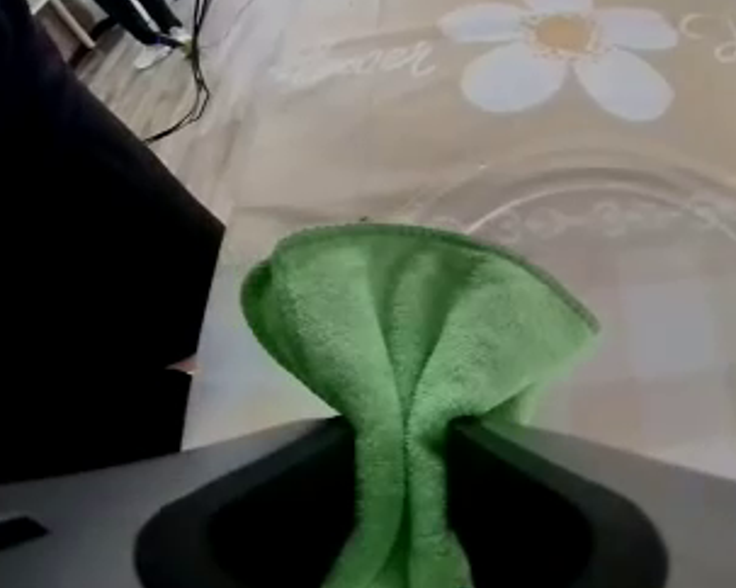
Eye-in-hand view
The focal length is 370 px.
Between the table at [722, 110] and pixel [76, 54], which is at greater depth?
pixel [76, 54]
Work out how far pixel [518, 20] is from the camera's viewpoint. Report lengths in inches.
8.4
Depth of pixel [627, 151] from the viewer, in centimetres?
16.0
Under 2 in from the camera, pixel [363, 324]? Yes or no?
No
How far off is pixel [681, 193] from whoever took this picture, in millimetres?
145
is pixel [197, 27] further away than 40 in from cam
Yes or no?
Yes
